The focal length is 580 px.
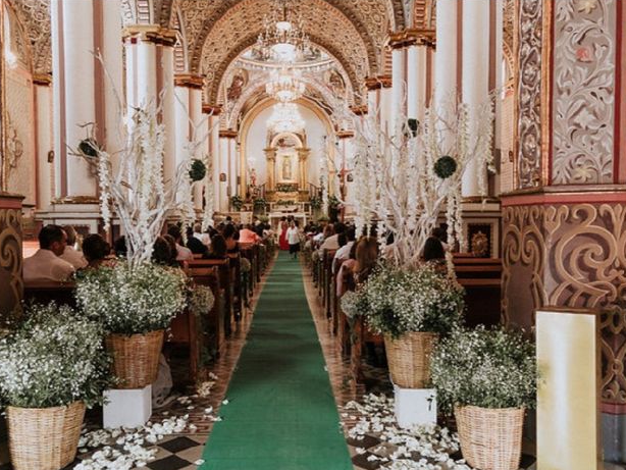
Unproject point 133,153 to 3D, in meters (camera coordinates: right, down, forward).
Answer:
(-1.33, -0.60, 4.30)

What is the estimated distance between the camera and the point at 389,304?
13.2 ft

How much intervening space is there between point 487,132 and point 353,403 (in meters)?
2.26

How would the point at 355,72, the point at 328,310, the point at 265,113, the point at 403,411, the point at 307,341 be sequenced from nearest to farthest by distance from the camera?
the point at 403,411 < the point at 307,341 < the point at 328,310 < the point at 355,72 < the point at 265,113

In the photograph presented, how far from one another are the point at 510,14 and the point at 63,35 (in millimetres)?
11907

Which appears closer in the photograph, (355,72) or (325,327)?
(325,327)

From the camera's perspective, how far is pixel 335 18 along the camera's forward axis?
19.5 meters

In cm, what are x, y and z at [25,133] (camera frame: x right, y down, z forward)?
(-804, -286, 1629)

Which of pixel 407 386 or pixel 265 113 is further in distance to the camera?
pixel 265 113

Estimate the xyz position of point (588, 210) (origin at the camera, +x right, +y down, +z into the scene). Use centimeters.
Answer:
(165, -15, 348)

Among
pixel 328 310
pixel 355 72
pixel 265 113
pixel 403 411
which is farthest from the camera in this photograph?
pixel 265 113

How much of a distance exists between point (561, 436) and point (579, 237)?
1.17 m

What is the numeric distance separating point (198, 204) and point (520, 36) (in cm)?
1355

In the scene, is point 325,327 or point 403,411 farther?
point 325,327

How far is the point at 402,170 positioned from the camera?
14.3ft

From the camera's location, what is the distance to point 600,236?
348 cm

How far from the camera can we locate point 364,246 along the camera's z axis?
500 centimetres

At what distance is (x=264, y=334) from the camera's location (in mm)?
7122

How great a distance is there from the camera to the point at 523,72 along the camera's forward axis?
393 centimetres

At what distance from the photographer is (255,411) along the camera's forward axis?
4.35 m

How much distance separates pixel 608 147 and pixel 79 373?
3.34m

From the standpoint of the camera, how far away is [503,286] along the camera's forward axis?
13.9 feet

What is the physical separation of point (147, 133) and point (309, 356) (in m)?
2.96
